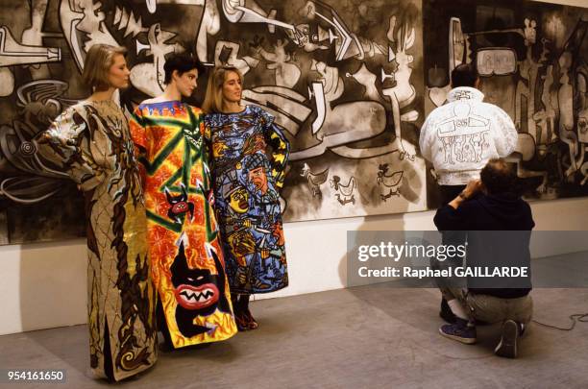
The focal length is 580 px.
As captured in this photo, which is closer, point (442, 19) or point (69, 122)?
point (69, 122)

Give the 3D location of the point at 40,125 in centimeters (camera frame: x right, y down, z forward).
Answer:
(-159, -43, 362)

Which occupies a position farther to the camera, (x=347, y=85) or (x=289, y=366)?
(x=347, y=85)

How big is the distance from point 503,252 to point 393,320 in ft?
3.27

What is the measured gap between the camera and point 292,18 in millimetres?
4316

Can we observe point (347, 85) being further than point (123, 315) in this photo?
Yes

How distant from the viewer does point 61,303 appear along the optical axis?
12.4ft

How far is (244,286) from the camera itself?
3.45 meters

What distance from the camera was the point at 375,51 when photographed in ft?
15.3

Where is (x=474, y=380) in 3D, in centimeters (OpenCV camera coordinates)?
(86, 88, 273)

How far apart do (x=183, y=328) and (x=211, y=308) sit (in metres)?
0.18

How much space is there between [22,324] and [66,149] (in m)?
1.59

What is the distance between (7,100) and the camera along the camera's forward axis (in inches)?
139

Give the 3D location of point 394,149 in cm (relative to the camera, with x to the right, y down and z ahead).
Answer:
(83, -37, 478)

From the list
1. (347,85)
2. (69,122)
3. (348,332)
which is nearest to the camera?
(69,122)

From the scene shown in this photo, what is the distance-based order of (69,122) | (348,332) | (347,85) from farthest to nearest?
1. (347,85)
2. (348,332)
3. (69,122)

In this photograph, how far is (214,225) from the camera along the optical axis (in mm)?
3236

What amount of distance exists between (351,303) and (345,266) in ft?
1.75

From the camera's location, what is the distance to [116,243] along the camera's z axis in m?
2.79

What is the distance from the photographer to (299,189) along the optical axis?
14.5 feet

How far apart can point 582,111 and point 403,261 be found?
2.52m

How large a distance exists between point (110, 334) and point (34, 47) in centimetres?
193

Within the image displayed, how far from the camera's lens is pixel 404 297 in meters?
4.30
